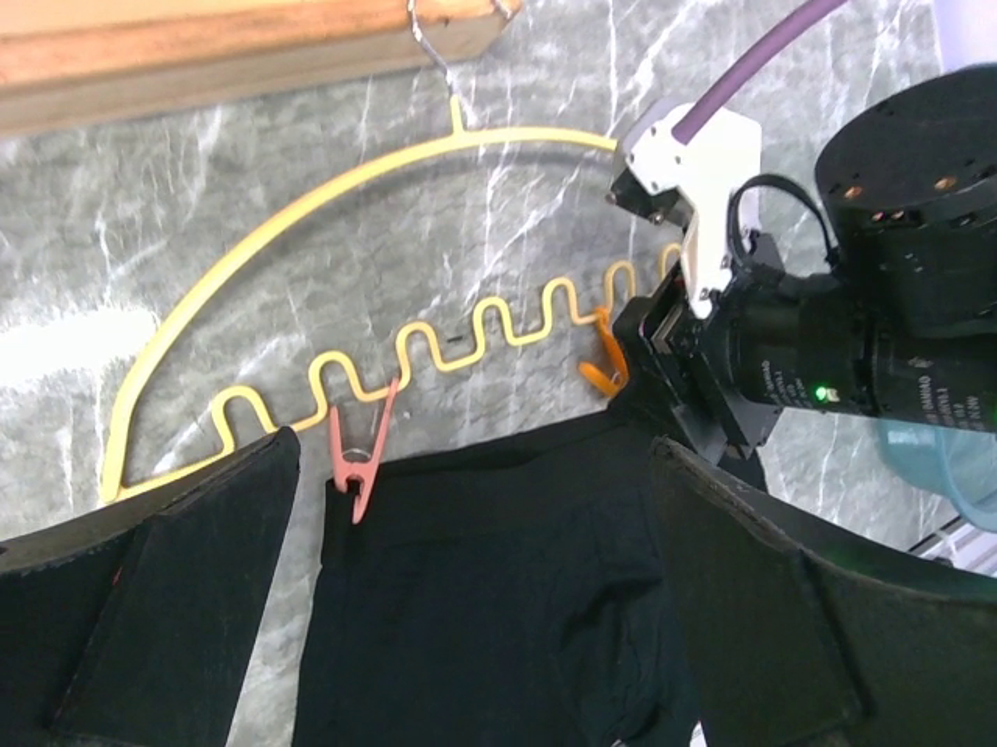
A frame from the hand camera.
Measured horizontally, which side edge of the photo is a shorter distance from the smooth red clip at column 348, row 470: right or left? left
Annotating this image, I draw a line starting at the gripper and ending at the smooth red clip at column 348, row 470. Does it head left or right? left
